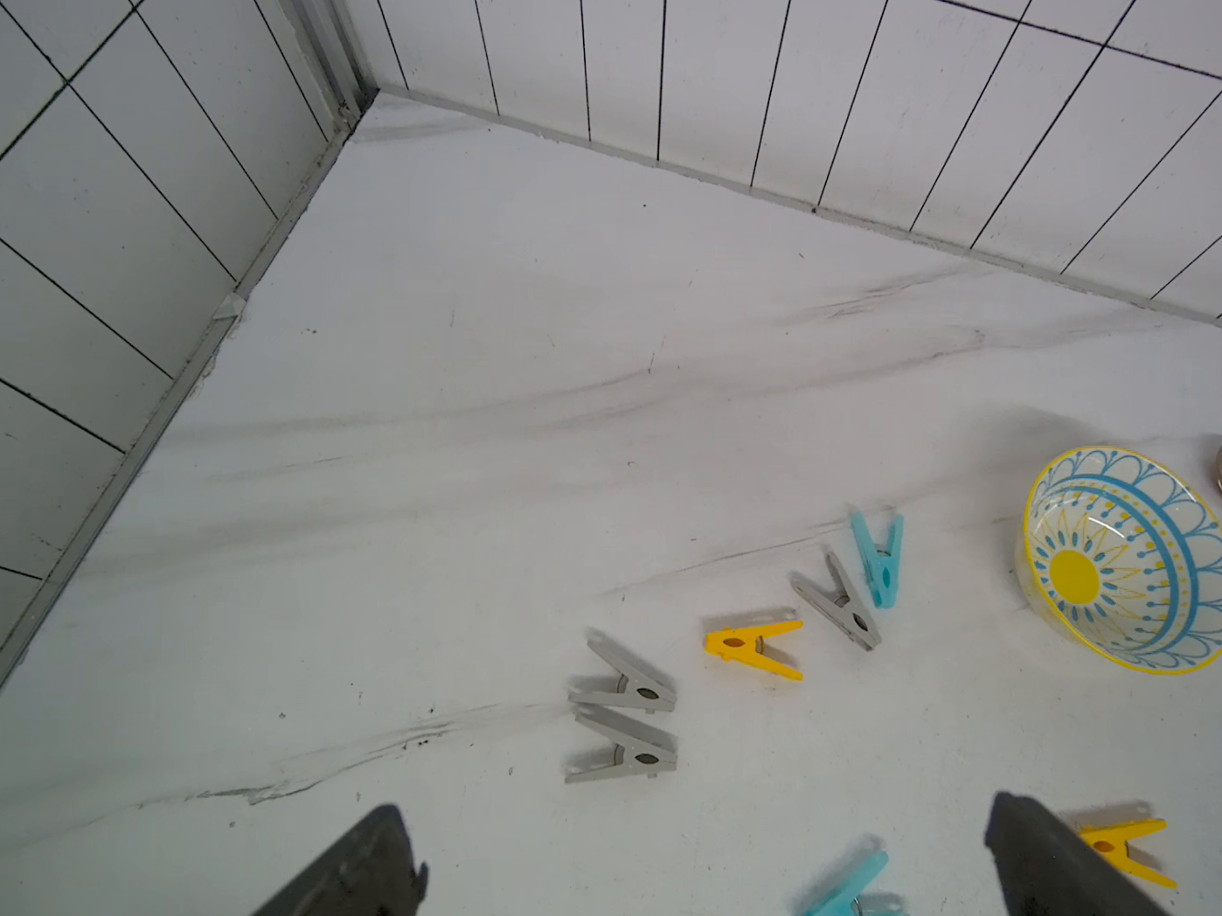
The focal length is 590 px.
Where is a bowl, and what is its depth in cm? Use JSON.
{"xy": [1128, 573], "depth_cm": 35.9}
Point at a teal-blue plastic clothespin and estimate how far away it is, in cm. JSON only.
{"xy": [878, 559], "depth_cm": 35.1}
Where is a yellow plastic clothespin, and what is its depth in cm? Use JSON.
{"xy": [738, 643], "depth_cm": 32.7}
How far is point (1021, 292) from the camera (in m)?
0.45
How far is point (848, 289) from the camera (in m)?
0.43
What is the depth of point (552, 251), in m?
0.42
